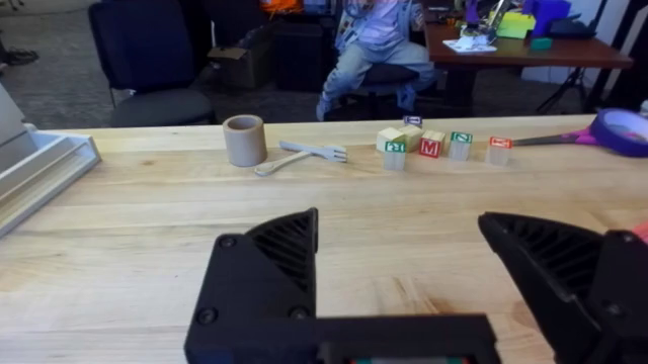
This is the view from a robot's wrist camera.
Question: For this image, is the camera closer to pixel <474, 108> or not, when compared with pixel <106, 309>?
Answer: no

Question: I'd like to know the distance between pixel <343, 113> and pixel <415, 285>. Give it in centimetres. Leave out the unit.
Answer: 231.3

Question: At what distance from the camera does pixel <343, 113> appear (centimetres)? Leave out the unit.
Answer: 259.4

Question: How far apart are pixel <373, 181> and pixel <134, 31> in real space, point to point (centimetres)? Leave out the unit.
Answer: 184.5

